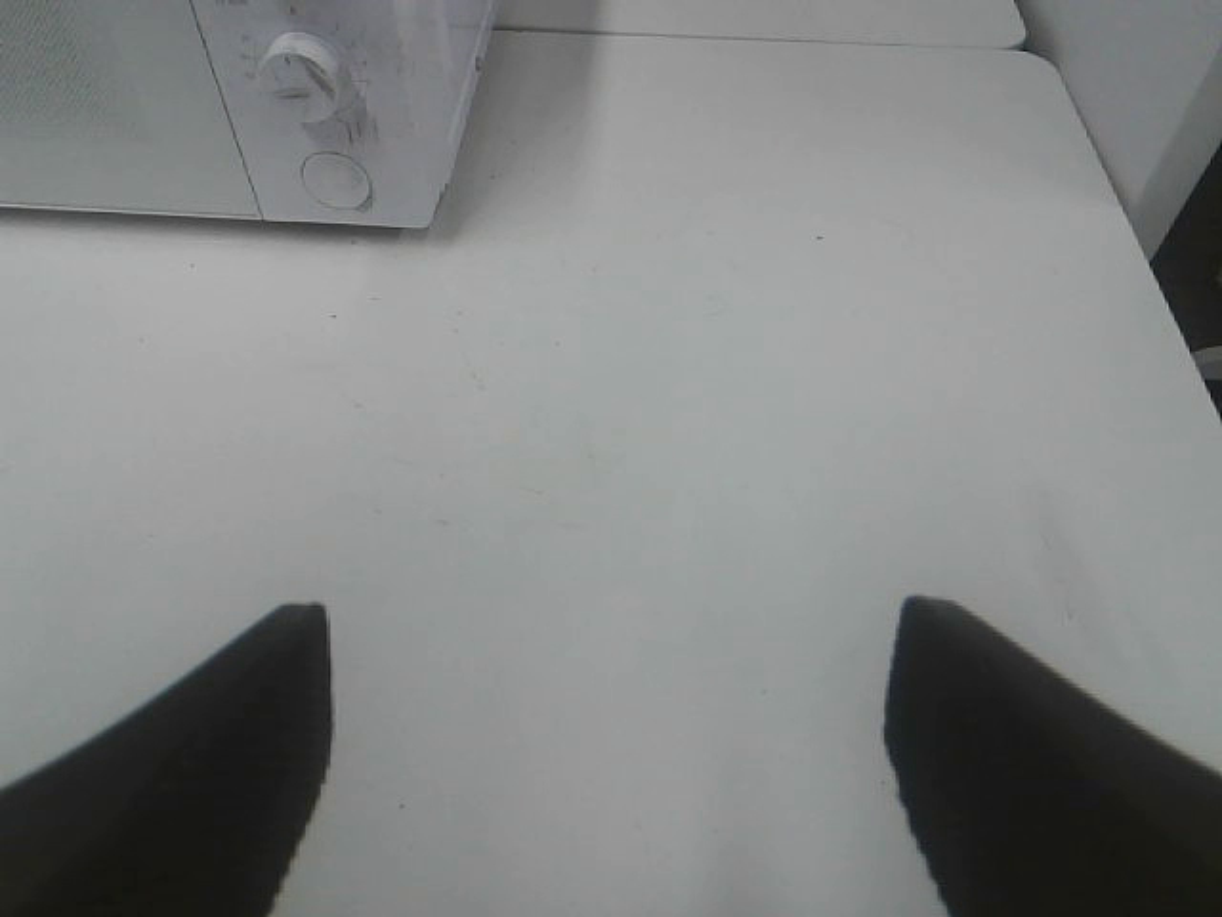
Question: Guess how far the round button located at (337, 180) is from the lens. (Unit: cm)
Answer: 50.1 cm

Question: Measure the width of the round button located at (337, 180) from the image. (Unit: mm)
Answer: 35 mm

